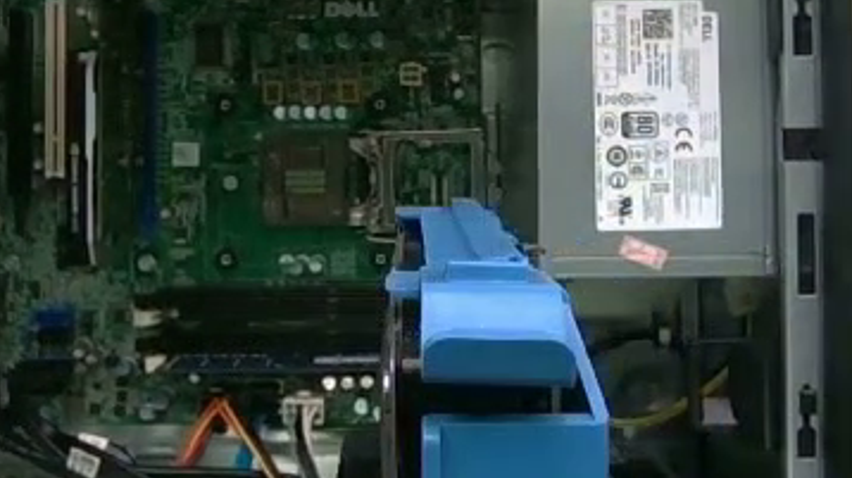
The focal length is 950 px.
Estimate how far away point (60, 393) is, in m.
0.450
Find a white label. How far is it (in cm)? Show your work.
Location: (655, 46)
Edges: (655, 0), (659, 228)
Apparent size = sqrt((659 - 655)^2 + (228 - 0)^2) = 228 px
True size: about 7.7 cm
Distance from the camera = focal length * true size / apparent size = 950 * 7.7 / 228 = 32.1 cm
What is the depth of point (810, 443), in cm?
30.6
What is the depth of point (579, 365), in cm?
11.5
